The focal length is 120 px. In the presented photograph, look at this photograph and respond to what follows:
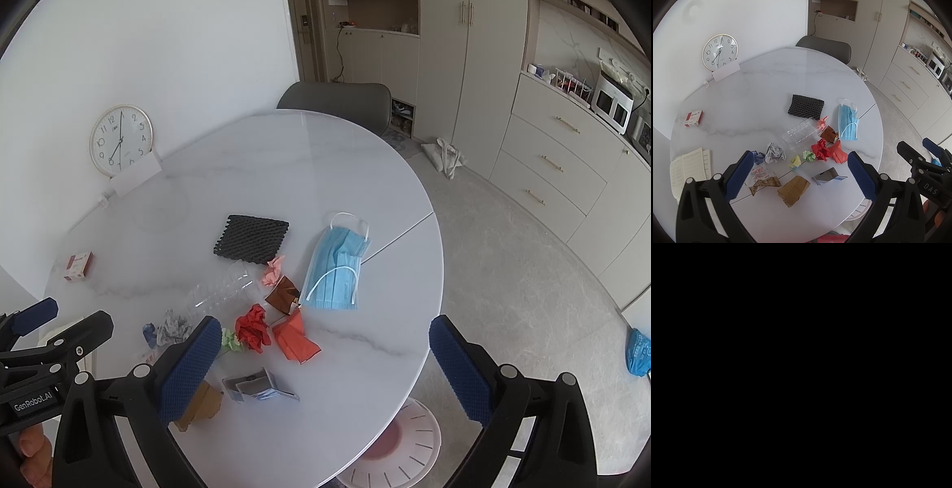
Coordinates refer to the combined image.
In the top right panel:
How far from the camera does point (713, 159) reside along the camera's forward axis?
0.34 meters

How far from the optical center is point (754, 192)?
0.855 feet

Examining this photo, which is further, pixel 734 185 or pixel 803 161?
pixel 803 161

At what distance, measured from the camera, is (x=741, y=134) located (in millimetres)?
399

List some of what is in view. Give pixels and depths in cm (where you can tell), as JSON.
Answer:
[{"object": "small opened box", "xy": [828, 176], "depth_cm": 29.3}, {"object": "wall clock", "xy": [720, 52], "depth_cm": 49.6}, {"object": "black foam net", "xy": [805, 107]}, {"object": "blue face mask", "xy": [848, 121], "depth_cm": 39.5}, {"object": "red medicine box", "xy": [693, 119]}, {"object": "clear plastic bottle", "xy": [800, 134]}]

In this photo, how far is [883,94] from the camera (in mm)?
1574

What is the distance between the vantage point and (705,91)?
548 millimetres

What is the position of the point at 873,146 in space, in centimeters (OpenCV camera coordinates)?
(28.4, 9.4, 37.7)

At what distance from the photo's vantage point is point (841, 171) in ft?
1.09

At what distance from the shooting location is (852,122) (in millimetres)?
393

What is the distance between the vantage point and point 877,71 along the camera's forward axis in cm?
144.7

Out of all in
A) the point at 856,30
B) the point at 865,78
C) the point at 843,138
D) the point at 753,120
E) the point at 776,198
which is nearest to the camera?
the point at 776,198

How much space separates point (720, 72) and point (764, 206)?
2.493 ft

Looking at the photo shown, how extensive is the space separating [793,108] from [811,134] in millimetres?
121

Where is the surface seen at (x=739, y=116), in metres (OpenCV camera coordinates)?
(-0.261, -0.024, 0.444)

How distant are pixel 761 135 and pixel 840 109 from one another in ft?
1.08

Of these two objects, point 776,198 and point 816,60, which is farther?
point 816,60

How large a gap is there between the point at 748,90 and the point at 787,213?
56.0 centimetres
